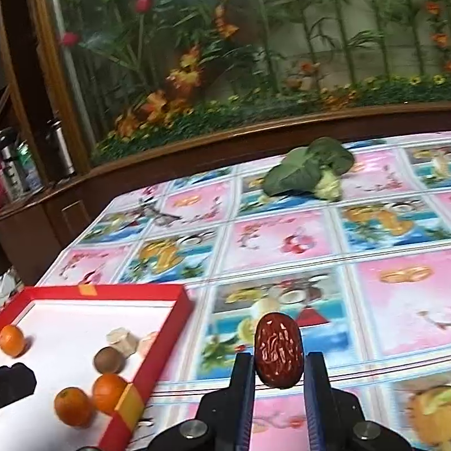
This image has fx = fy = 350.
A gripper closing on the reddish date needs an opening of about 0.7 in.
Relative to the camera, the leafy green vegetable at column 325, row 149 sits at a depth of 18.6 in.
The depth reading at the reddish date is 4.7 in.
